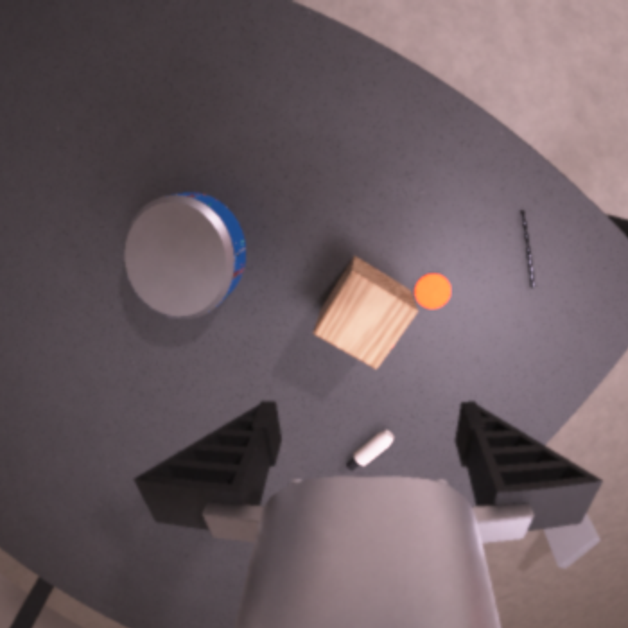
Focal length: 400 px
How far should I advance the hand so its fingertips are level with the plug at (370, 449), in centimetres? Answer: 13.0 centimetres
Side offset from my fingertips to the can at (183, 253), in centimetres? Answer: 11.8 centimetres left
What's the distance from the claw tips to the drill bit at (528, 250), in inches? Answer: 7.4 inches
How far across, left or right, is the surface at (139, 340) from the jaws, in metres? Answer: 0.191 metres left
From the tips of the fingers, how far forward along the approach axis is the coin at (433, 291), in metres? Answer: 0.146 metres
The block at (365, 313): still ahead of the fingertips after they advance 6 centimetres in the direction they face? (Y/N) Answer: Y
